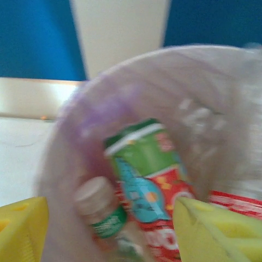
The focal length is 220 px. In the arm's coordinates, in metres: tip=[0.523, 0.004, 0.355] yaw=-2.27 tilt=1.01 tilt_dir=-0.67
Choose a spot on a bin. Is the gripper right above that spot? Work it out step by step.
Bin: at (99, 114)
Where the gripper would land: (116, 236)
Offset right in the image ~ -0.014 m
Offset up in the image ~ 0.099 m
Image right, in the arm's axes = (cos(yaw), sin(yaw)) = (cos(-2.27), sin(-2.27)) = (-0.644, -0.765)
Image up, in the arm's axes = (-sin(yaw), cos(yaw)) = (0.765, -0.644)
Move = offset right * image right + offset up * image up = -0.014 * (-0.644, -0.765) + 0.099 * (0.765, -0.644) = (0.085, -0.053) m
New position = tip + move = (0.523, 0.004) + (0.085, -0.053) = (0.608, -0.049) m
Distance to move = sqrt(0.085**2 + (-0.053)**2) = 0.100 m
Lined up (within 0.02 m)? 0.100 >= 0.02, so no
